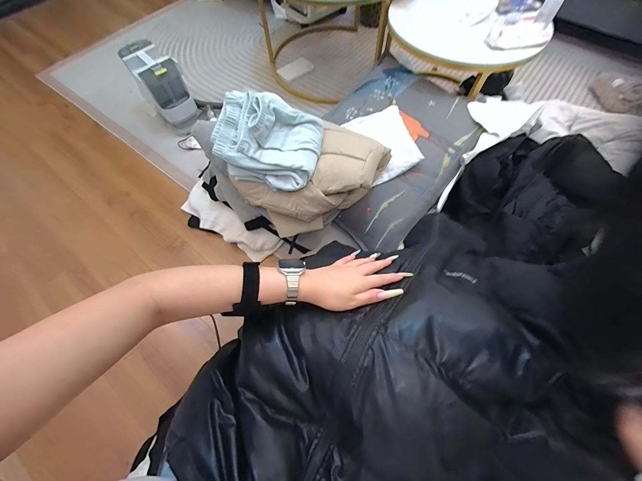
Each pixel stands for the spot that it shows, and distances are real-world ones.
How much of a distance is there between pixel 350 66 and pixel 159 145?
3.243ft

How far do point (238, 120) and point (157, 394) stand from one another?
2.635 ft

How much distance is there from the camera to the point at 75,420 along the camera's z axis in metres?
0.69

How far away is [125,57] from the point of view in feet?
3.32

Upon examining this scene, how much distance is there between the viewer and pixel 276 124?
694mm

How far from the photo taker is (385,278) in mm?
433

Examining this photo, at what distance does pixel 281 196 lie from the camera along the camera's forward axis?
72.6cm

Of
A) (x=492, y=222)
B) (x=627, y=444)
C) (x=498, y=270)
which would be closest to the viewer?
(x=627, y=444)

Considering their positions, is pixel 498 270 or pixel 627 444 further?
pixel 498 270

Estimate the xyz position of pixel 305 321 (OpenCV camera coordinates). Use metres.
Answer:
(-0.021, 0.116, 0.390)

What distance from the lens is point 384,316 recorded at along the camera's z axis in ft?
1.26

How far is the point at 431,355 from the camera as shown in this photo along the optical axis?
0.35 metres

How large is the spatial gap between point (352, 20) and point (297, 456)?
6.438 feet

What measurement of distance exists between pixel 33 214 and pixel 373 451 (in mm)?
1404

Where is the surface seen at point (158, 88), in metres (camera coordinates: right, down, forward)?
(-0.595, -0.558, 1.004)

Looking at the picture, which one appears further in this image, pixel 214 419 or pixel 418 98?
pixel 418 98

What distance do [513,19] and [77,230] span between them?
1692 mm

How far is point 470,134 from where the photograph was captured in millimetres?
860

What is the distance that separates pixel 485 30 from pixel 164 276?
114.1cm

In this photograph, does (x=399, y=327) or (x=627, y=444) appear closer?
(x=627, y=444)

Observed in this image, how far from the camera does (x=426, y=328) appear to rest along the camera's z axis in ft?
1.18

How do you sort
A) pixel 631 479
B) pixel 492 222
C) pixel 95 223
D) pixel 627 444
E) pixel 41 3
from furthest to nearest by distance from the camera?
pixel 41 3, pixel 95 223, pixel 492 222, pixel 631 479, pixel 627 444

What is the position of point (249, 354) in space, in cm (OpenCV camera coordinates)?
(-10.5, 16.6, 39.9)
